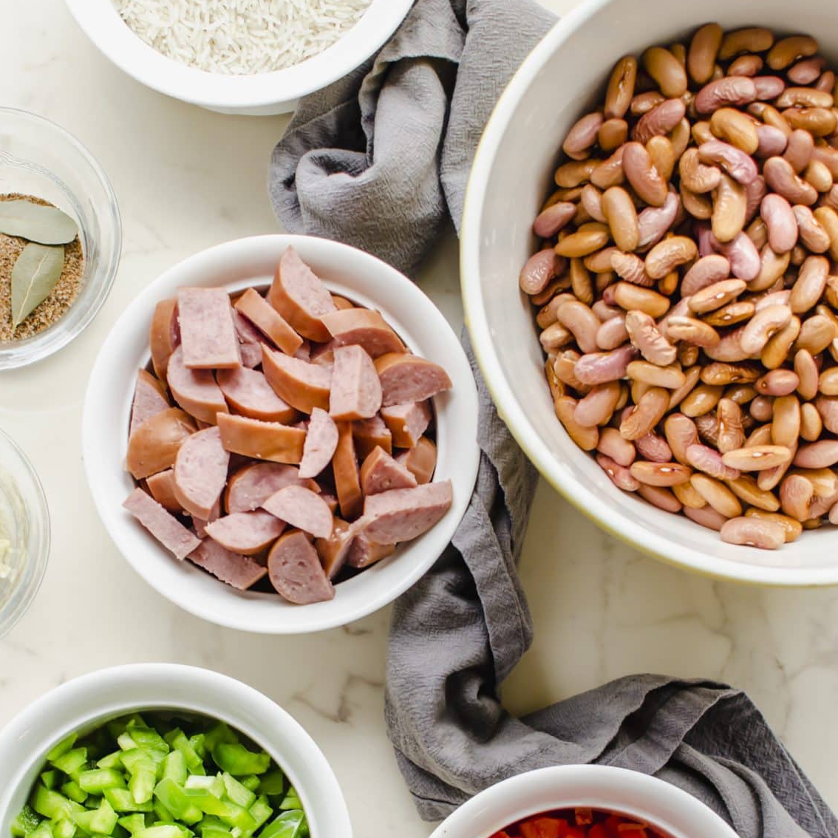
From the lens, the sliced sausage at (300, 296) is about 50.1 centimeters away.
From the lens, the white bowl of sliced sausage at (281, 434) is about 49.5 centimeters away.
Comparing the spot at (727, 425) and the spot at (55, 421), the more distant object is the spot at (55, 421).
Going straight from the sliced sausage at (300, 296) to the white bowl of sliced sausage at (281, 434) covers 4.2 centimeters.
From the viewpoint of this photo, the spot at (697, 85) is 47.5 centimeters away.
